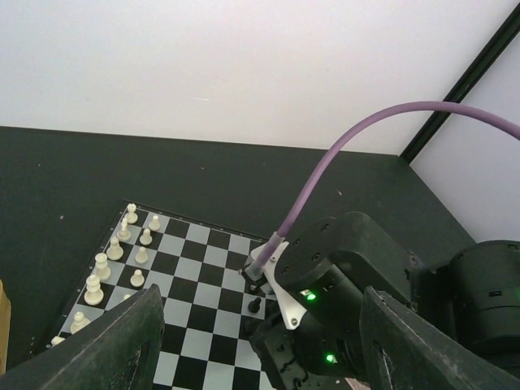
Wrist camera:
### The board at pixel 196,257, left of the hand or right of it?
left

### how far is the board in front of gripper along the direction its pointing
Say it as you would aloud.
twenty-nine centimetres

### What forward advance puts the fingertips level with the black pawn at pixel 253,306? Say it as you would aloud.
twenty-four centimetres

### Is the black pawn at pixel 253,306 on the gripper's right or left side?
left

